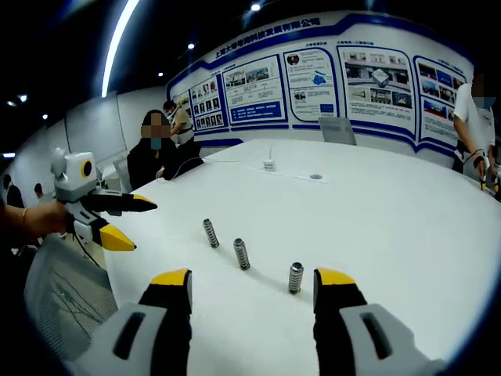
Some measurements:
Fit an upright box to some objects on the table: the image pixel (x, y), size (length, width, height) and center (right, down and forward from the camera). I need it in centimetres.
- metal spring: [296, 270]; [1.5, 0.9, 5.7]; [5.4, 11.2, 17.1] cm
- metal spring: [239, 247]; [1.4, 0.9, 5.6]; [-1.2, 9.8, 22.2] cm

